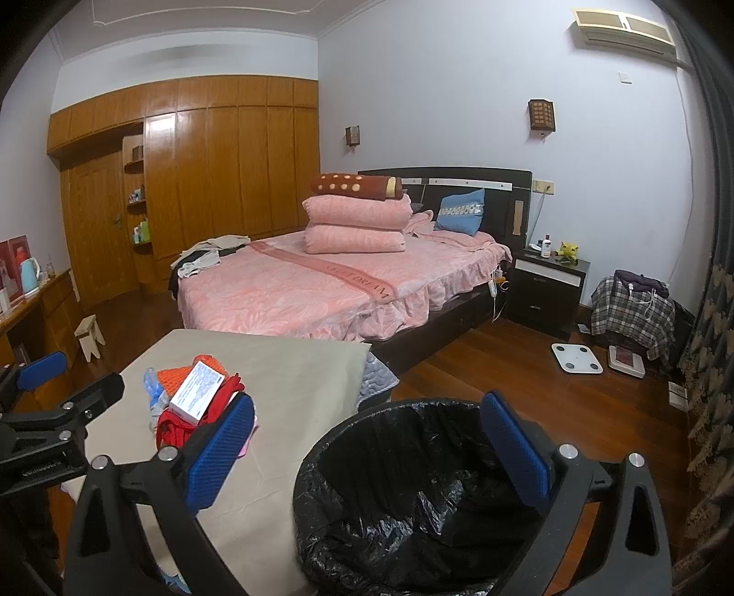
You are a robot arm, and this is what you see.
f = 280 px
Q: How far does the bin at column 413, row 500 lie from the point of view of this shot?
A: About 38.9 centimetres from the camera.
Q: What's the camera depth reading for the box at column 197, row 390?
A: Around 37.4 centimetres.
